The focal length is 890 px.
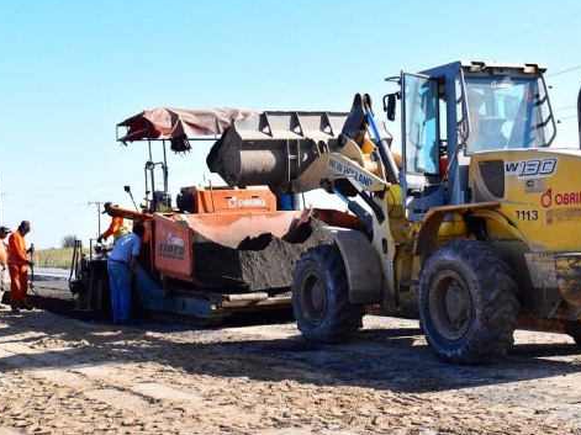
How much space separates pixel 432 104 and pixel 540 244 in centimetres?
197

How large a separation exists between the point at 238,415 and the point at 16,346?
5162 millimetres

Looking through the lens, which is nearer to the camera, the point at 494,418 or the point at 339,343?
the point at 494,418

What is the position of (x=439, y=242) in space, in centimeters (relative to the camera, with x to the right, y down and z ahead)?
(148, 25, 884)

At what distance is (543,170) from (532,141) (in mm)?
1323

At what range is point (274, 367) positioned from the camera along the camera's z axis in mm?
8254

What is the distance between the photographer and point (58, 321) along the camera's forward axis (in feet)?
43.6

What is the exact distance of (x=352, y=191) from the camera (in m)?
10.1

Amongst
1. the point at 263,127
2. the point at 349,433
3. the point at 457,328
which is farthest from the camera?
the point at 263,127

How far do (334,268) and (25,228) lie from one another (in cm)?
759

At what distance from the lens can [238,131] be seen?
11.2m

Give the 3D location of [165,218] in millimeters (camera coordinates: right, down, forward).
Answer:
(-1723, 17, 12316)

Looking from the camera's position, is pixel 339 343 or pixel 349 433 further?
pixel 339 343

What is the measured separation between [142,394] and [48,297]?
9.06 m

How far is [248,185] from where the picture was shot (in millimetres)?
11290

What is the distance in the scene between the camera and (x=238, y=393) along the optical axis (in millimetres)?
7002

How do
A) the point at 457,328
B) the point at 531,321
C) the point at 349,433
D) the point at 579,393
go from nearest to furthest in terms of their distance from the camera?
the point at 349,433, the point at 579,393, the point at 457,328, the point at 531,321

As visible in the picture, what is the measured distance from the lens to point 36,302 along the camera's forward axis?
53.2 feet

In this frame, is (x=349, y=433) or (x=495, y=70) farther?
(x=495, y=70)

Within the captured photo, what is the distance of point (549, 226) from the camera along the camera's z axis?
746cm

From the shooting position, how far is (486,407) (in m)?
6.24

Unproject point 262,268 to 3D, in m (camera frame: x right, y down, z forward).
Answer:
(-0.37, 0.66, 11.69)

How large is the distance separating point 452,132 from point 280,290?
417 cm
